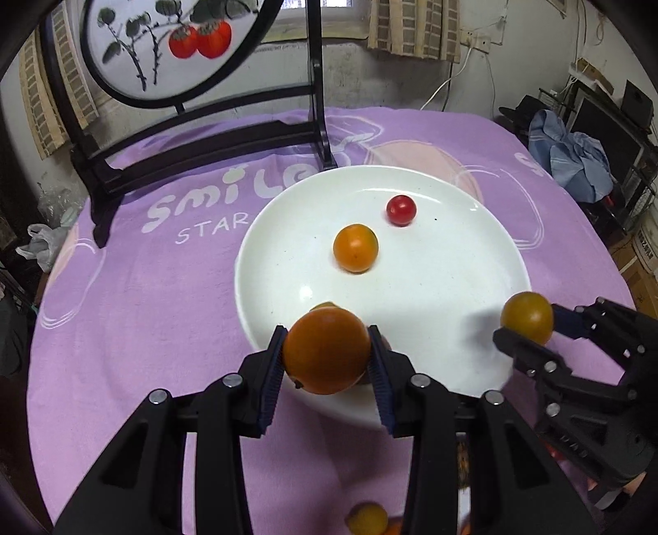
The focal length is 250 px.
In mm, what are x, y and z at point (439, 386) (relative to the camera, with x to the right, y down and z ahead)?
(37, 38, 71)

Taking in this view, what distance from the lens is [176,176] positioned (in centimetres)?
31.2

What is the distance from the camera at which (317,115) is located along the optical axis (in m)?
0.265

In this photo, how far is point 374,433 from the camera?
0.484 feet

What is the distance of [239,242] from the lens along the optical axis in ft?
0.769

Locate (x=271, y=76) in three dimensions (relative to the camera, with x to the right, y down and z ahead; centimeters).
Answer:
(-18.9, -67.9, 67.9)

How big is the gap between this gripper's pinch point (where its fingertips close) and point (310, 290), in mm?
83

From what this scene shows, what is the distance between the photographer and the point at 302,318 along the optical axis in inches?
4.08

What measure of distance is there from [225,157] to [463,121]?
44.7cm

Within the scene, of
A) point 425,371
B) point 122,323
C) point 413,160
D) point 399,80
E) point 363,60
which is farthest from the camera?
point 399,80

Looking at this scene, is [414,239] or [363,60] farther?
[363,60]

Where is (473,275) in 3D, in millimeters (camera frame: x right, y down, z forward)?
(142, 4, 214)

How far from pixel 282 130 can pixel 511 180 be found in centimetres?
34.2

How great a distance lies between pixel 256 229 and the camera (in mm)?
214

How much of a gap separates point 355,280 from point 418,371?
0.091 metres

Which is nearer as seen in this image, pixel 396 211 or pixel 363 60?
pixel 396 211

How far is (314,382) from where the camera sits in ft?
0.308

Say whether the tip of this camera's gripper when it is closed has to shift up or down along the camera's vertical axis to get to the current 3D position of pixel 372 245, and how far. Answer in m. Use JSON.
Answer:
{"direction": "up", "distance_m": 0.056}

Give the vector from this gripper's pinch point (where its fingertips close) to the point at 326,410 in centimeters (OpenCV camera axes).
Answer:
(0.1, 4.6, 0.0)

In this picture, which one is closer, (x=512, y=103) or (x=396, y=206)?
(x=396, y=206)

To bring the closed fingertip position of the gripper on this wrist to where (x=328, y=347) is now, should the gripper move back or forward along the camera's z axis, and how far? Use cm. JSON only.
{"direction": "back", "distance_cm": 3.7}

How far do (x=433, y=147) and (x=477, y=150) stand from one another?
3.65 inches

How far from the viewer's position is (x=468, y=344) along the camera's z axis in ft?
0.577

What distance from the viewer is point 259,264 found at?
206 mm

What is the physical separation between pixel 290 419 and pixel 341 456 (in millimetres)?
44

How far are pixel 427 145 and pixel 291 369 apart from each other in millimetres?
359

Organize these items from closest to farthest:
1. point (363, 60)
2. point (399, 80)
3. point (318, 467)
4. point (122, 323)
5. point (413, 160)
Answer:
point (318, 467) → point (122, 323) → point (413, 160) → point (363, 60) → point (399, 80)
